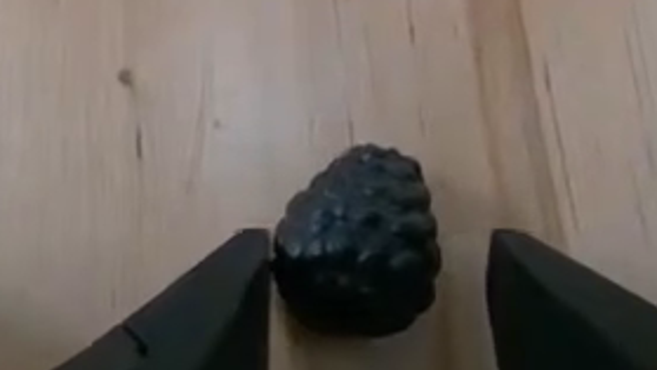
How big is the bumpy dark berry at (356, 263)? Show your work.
True size: about 2.7 cm
Endpoints: (356, 147), (356, 335)
Apparent size = 335 - 147 = 188 px
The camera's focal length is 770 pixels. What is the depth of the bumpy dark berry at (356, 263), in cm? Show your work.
Distance from the camera = focal length * true size / apparent size = 770 * 2.7 / 188 = 11.1 cm
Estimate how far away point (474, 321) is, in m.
0.117
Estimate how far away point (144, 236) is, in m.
0.117
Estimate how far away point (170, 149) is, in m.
0.121
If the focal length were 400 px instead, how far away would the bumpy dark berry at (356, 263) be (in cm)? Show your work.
Distance from the camera = focal length * true size / apparent size = 400 * 2.7 / 188 = 5.7 cm
